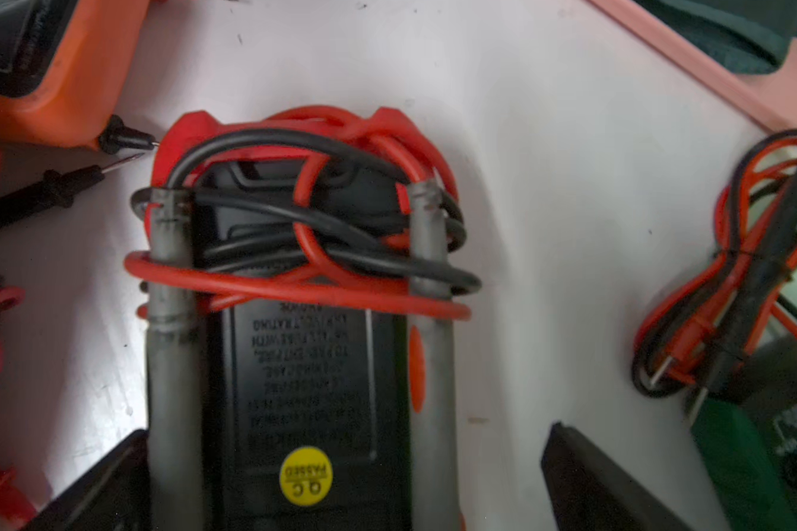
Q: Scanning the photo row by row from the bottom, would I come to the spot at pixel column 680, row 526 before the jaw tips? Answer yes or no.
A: Yes
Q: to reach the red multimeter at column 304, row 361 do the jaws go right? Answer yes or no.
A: No
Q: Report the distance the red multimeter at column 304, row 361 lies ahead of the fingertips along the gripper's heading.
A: Around 0.007 metres
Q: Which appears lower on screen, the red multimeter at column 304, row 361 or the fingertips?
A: The fingertips
